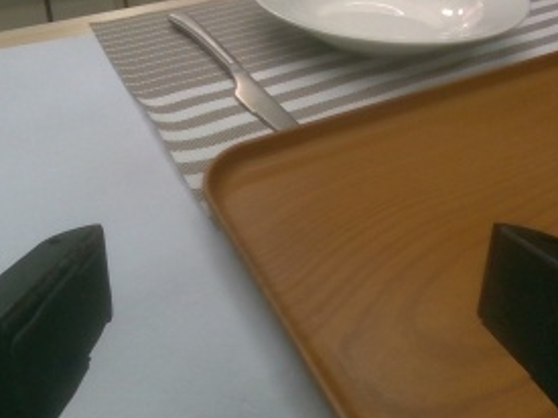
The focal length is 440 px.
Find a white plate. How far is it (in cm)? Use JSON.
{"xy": [376, 13], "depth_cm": 38.0}
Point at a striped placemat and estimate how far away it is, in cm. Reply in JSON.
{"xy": [325, 80], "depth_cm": 30.9}
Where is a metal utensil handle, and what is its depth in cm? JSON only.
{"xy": [181, 19], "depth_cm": 37.5}
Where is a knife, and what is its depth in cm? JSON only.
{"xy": [262, 104], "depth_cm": 28.5}
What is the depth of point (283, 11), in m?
0.325
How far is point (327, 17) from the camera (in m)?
0.372
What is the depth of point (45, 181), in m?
0.235
